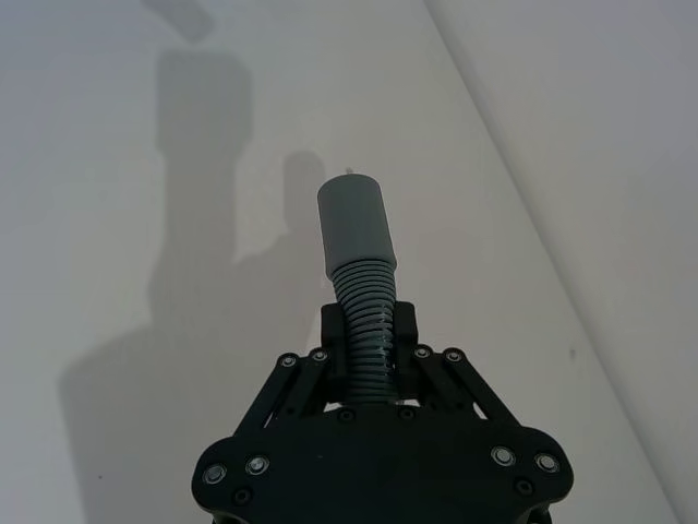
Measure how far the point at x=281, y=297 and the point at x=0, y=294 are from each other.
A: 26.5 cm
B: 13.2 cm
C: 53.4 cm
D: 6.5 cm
B

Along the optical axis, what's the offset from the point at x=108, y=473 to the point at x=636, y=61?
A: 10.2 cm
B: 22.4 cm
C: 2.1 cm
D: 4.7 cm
A

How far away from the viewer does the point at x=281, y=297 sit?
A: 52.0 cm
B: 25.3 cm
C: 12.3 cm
B

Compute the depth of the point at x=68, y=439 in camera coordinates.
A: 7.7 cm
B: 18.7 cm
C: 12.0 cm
B

